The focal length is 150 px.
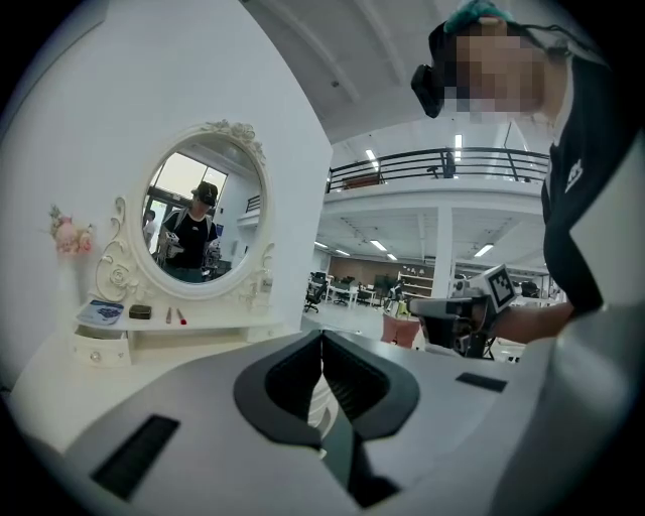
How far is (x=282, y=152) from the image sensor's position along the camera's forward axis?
2.317 feet

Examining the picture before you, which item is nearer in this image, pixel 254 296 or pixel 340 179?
pixel 254 296

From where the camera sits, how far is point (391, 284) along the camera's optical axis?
15.265 feet

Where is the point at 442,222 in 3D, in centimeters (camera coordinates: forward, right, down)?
(187.9, 180.5, -52.3)

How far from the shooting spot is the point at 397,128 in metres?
3.162

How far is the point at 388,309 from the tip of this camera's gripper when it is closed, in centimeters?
518.1

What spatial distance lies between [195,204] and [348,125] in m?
4.563

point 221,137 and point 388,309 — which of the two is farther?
point 388,309

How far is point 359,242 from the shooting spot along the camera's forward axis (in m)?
4.501

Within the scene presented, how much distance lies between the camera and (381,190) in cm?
254.1

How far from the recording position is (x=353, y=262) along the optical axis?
5.208m

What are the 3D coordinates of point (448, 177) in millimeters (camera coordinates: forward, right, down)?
(2050, 2269, -1418)

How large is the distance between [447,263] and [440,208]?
862 mm

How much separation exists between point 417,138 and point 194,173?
201.92 inches

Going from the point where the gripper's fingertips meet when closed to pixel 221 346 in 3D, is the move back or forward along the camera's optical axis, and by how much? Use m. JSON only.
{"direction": "forward", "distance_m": 0.324}

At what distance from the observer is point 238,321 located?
478mm

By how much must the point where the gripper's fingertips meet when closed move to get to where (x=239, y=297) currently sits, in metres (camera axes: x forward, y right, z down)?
(0.473, -0.353, 0.117)

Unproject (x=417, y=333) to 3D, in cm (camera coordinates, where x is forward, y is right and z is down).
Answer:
(214.0, 161.0, 127.0)

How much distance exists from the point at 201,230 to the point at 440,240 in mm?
2598

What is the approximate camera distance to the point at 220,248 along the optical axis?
53.9 cm

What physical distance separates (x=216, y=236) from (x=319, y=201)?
69.4cm

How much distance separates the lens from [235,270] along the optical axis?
567mm

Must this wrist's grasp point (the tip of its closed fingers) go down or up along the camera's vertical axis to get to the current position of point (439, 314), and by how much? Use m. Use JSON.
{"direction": "down", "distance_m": 0.036}

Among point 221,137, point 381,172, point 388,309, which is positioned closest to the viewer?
point 221,137

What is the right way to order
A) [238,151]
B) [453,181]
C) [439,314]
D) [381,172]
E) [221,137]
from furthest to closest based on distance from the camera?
[381,172], [453,181], [238,151], [221,137], [439,314]

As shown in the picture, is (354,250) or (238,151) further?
(354,250)

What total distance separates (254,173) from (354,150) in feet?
16.314
